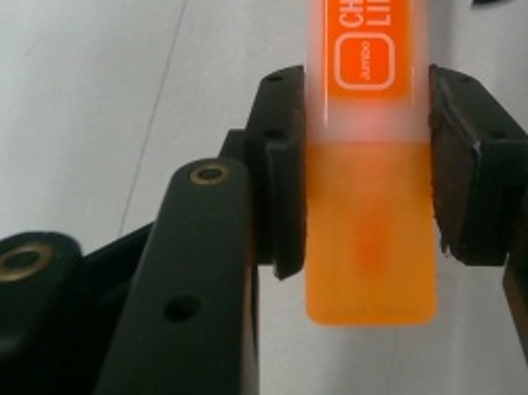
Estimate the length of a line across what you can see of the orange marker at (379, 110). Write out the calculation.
True size ≈ 2.3 cm
Edges: (309, 110), (427, 110)
Size in pixels = 427 − 309 = 118 px
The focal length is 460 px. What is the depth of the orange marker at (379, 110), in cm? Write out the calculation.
Depth = focal length × true size / size in pixels = 460 × 2.3 / 118 = 9.0 cm
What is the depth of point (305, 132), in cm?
8.6
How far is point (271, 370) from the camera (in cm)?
13.5
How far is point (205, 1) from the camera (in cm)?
16.4
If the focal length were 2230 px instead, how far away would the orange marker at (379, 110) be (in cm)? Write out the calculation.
Depth = focal length × true size / size in pixels = 2230 × 2.3 / 118 = 43.5 cm
